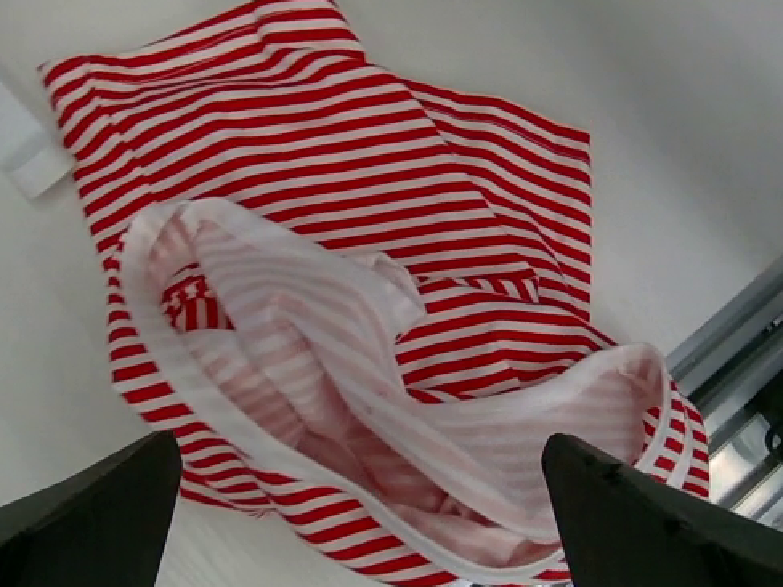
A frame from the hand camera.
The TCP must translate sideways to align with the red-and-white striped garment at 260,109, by 54 millimetres left.
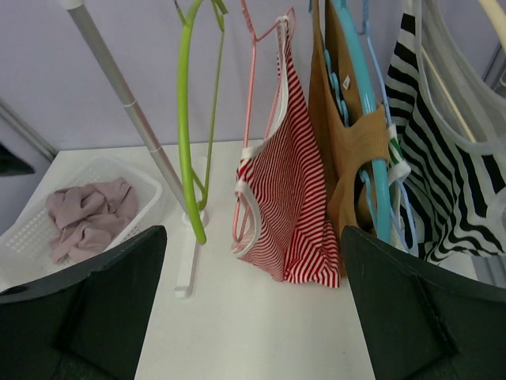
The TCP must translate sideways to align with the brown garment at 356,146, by 98 millimetres right.
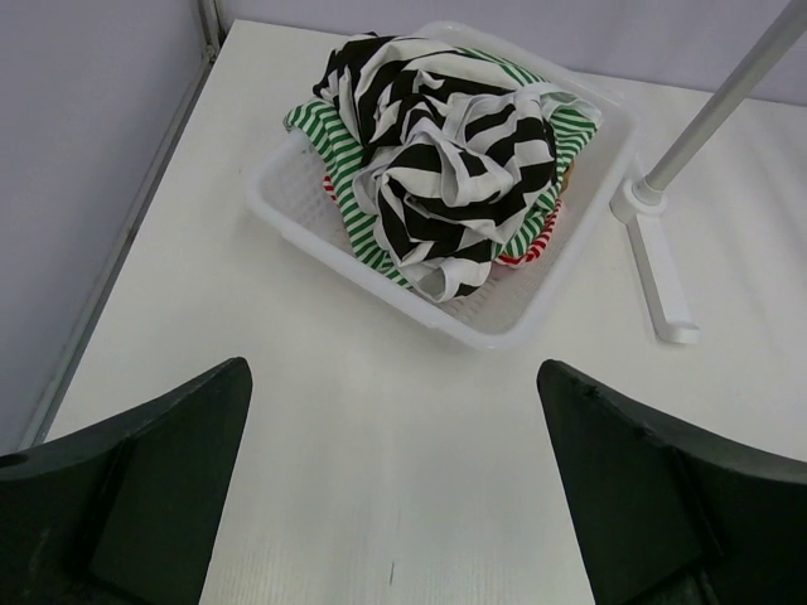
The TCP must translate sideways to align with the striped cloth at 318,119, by 78 millimetres left.
